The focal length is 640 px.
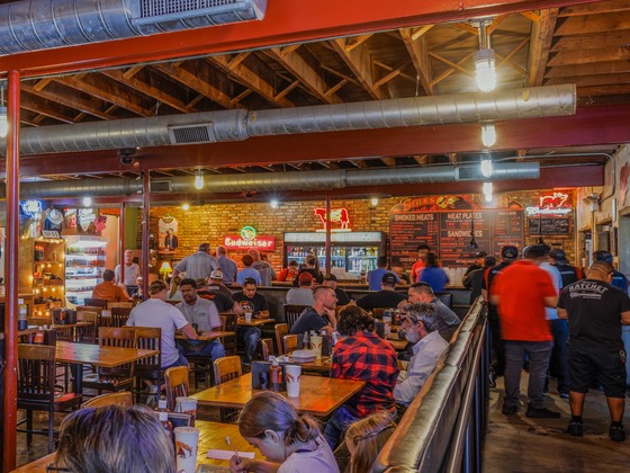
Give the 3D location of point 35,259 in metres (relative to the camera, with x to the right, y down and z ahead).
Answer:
(-6.36, 0.52, 14.24)

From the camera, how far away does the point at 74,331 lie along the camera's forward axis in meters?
7.83

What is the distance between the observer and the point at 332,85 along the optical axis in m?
7.07

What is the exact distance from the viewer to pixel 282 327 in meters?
6.39

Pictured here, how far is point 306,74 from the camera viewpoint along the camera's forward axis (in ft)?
19.7

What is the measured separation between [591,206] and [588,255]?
2.76 ft

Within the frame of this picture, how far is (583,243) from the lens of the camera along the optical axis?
12.4 metres

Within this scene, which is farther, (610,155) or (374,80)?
(610,155)

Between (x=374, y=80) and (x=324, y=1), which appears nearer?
(x=324, y=1)

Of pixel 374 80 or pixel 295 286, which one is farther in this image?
pixel 295 286

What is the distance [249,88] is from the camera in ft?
22.7

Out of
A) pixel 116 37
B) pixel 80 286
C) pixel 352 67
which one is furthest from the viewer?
pixel 80 286

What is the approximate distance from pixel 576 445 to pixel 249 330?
4428 mm

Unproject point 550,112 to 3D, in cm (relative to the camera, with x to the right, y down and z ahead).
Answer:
(200, -106, 558)

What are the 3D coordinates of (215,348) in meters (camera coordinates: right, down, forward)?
(-1.15, 1.29, 7.32)

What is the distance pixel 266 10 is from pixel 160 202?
10600mm

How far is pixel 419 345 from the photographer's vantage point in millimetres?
4426

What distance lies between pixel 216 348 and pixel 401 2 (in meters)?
4.78

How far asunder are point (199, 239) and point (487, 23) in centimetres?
1329

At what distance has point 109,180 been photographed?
12.0m

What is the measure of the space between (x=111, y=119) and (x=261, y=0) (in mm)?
4463

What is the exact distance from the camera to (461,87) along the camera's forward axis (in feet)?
23.5

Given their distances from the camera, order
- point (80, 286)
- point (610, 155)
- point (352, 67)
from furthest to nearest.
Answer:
1. point (80, 286)
2. point (610, 155)
3. point (352, 67)
